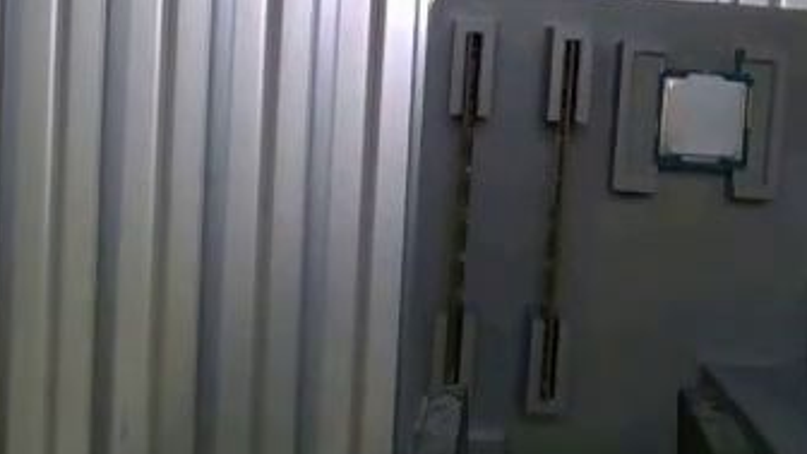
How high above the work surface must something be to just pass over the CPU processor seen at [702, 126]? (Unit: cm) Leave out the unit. 2.0
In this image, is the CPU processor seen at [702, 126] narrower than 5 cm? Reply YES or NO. YES.
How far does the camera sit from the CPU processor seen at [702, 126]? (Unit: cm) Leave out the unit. 36.0
